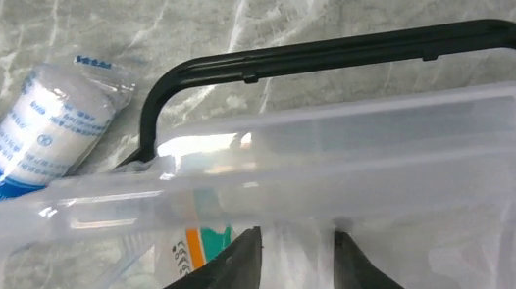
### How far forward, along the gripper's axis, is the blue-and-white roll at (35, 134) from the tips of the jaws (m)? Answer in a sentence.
Moving straight along its axis, the tool tip reaches the level of the blue-and-white roll at (35, 134) after 0.039 m.

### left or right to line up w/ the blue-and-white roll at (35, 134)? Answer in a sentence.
To center on the blue-and-white roll at (35, 134), the arm must translate left.

